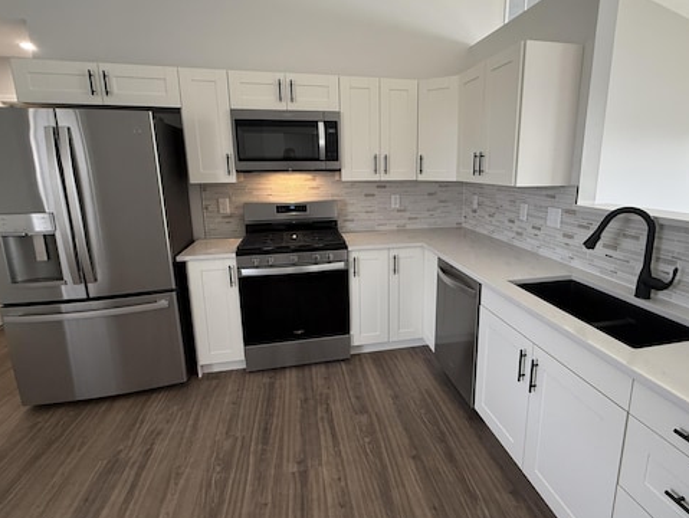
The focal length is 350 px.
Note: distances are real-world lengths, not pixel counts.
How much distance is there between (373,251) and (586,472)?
1.83 meters

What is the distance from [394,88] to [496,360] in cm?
214

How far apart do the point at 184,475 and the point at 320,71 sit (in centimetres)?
286

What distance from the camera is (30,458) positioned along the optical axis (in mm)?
2193

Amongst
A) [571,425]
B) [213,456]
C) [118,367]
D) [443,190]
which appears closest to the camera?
[571,425]

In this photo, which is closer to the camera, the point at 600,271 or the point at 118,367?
the point at 600,271

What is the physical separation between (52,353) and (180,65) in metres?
2.16

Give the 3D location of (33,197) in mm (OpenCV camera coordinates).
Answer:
(-1758, -371, 2246)

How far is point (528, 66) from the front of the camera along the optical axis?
1698mm

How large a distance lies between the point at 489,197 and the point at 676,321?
5.72 ft

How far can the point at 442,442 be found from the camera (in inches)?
78.3

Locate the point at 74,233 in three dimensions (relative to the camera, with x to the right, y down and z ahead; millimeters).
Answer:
(-1584, -169, 2313)

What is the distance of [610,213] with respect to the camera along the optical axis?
1.43 meters

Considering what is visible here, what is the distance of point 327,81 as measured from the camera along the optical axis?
2613 mm

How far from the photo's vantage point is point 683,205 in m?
3.16

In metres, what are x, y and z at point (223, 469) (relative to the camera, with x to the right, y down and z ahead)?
(-0.60, 1.08, 1.98)

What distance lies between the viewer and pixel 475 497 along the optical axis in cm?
165

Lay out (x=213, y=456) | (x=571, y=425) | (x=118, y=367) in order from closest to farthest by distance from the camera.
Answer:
(x=571, y=425) → (x=213, y=456) → (x=118, y=367)

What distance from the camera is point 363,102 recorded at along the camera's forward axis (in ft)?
8.81

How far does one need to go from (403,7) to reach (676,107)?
2.74m

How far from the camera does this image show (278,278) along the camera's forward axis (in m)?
2.61

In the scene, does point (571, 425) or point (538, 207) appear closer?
point (571, 425)

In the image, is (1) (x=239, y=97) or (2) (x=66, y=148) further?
(1) (x=239, y=97)
